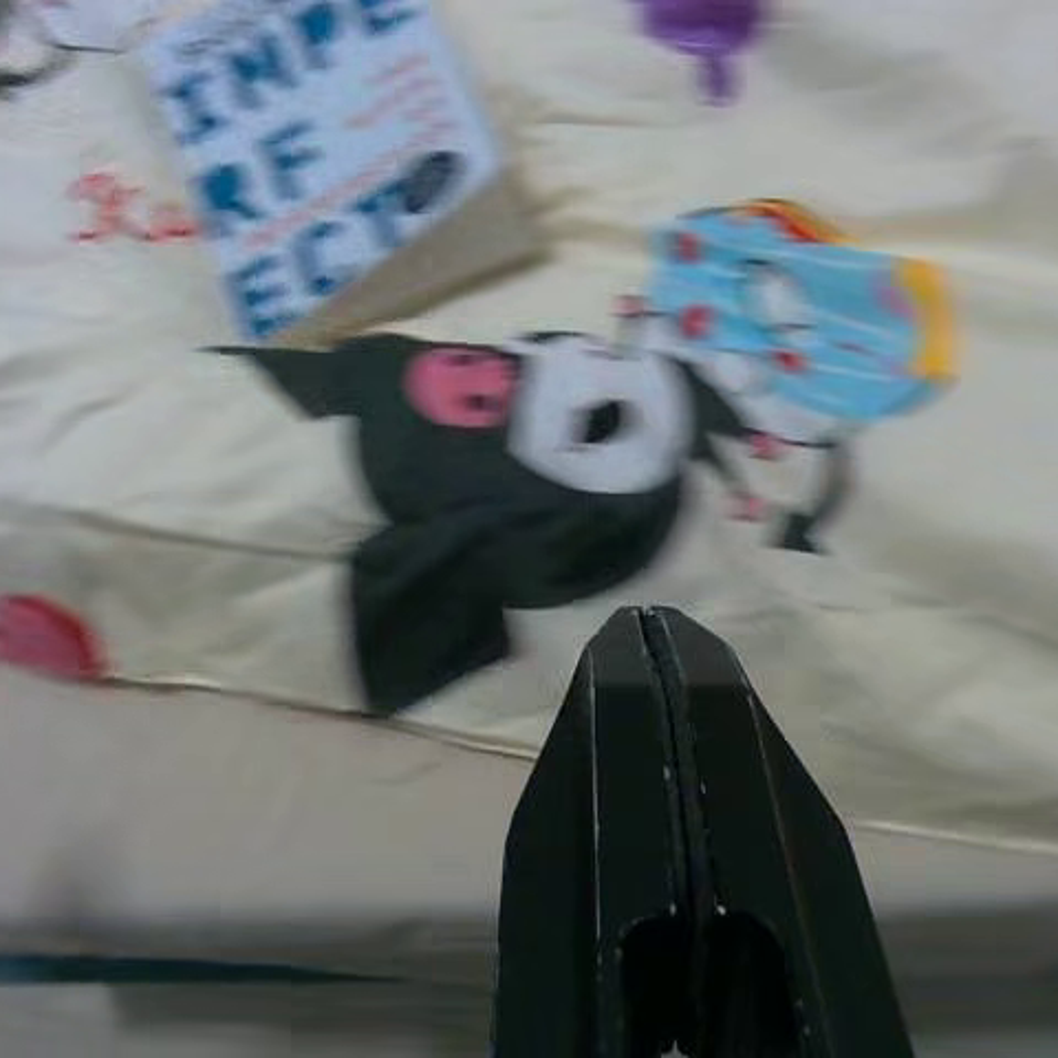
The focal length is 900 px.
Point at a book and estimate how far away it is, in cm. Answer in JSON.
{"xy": [355, 192], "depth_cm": 39.3}
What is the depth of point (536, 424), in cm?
33.0
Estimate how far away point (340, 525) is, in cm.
32.3
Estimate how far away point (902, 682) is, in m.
0.313
